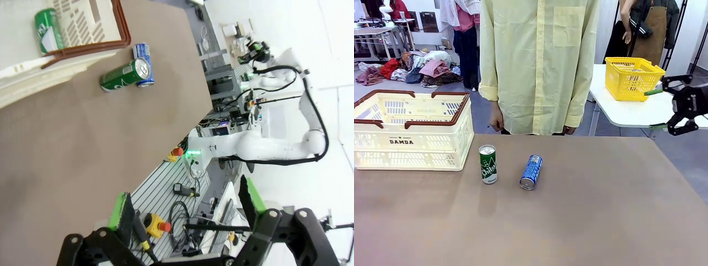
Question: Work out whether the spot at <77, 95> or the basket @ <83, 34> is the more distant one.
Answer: the spot at <77, 95>

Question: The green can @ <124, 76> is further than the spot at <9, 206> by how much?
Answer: 17.7 centimetres

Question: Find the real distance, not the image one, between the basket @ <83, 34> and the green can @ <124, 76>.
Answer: 14.4 centimetres

